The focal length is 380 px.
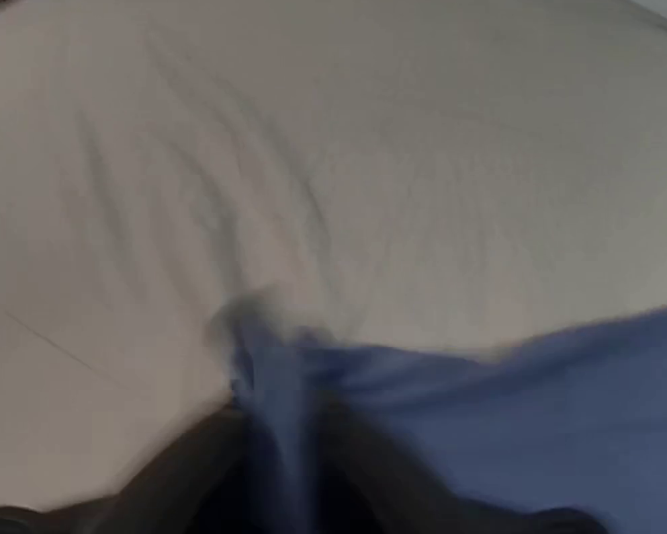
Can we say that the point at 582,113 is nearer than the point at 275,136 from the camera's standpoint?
No

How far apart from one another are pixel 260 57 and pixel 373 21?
12.6cm

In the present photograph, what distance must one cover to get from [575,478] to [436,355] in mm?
72

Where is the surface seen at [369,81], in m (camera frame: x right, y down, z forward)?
(0.027, -0.122, 0.233)

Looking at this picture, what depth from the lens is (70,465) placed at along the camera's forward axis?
0.10 m

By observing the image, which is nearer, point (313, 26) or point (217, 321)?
point (217, 321)

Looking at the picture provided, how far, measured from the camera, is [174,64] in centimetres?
23.8

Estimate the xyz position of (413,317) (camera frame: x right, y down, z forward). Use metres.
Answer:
(0.030, 0.019, 0.143)

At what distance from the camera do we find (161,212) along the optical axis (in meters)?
0.16

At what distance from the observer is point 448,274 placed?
154mm

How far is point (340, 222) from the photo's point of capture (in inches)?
6.52

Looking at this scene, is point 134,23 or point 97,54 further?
point 134,23

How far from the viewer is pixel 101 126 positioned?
195mm

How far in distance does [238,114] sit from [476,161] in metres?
0.14

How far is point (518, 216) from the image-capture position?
0.18 meters

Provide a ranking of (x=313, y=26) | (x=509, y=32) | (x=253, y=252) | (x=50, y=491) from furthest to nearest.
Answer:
(x=509, y=32), (x=313, y=26), (x=253, y=252), (x=50, y=491)

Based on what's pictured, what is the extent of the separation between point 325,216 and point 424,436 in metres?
0.10

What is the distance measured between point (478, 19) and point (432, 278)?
0.34 meters

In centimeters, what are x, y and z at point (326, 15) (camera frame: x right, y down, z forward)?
(-0.1, -23.0, 30.1)

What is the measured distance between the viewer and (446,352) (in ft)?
0.45

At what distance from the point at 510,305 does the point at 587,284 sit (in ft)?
0.15

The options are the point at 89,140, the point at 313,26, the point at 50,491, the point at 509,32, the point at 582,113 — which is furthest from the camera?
the point at 509,32

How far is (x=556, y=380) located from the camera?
12.7 cm
